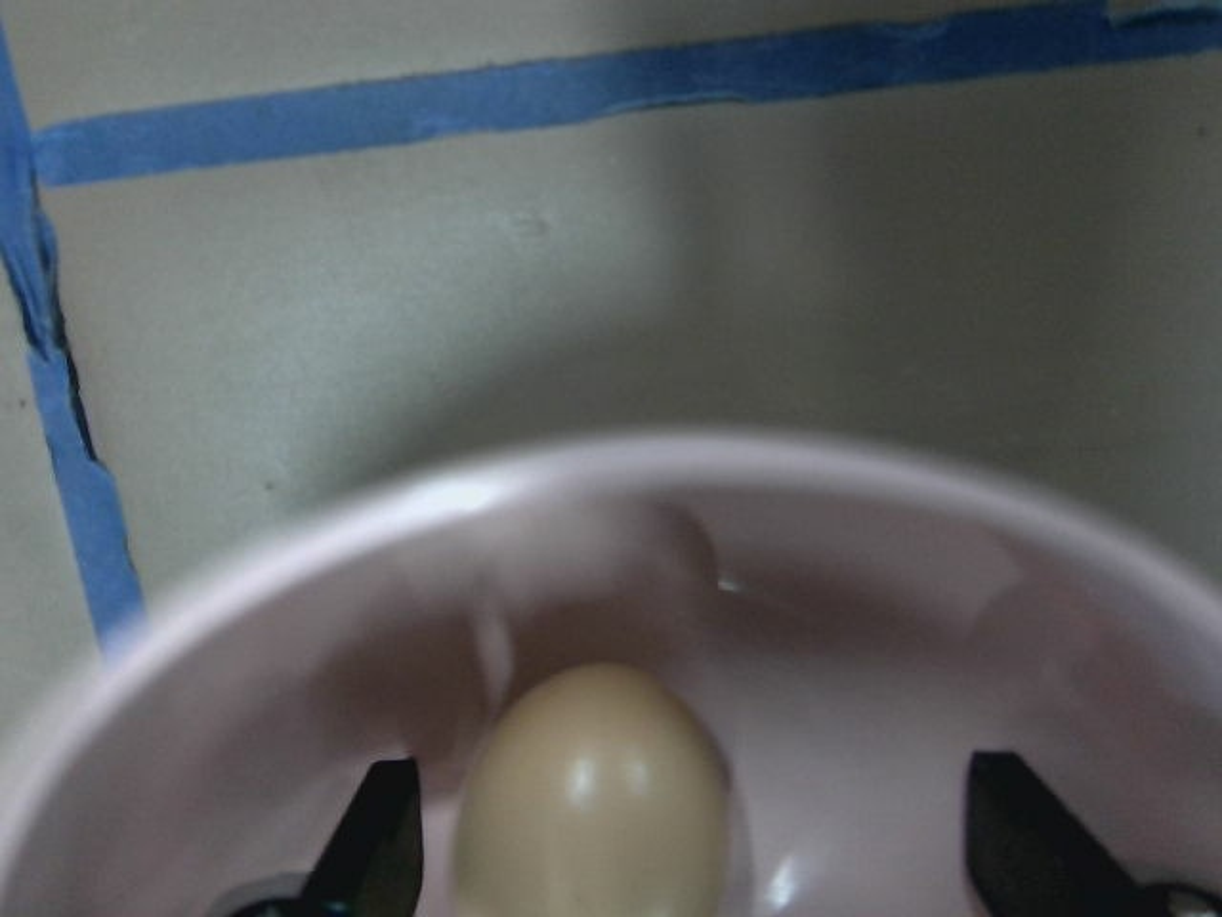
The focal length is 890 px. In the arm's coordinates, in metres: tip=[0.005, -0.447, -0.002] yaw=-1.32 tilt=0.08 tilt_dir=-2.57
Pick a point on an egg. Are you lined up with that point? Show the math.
Egg: pixel (592, 791)
Where the gripper would land: (684, 779)
Error right in the picture ≈ -0.016 m
Error up in the picture ≈ 0.014 m
Picture right, in the arm's axes = (cos(yaw), sin(yaw)) = (cos(-1.32), sin(-1.32)) = (0.248, -0.969)
Picture up, in the arm's axes = (-sin(yaw), cos(yaw)) = (0.969, 0.248)
Move = error right × picture right + error up × picture up = -0.016 × (0.248, -0.969) + 0.014 × (0.969, 0.248) = (0.010, 0.019) m
Goal = tip + move = (0.005, -0.447) + (0.010, 0.019) = (0.015, -0.428) m
Distance to move = √(0.010² + 0.019²) = 0.021 m
Lined up (within 0.02 m)? 0.021 ≥ 0.02, so no
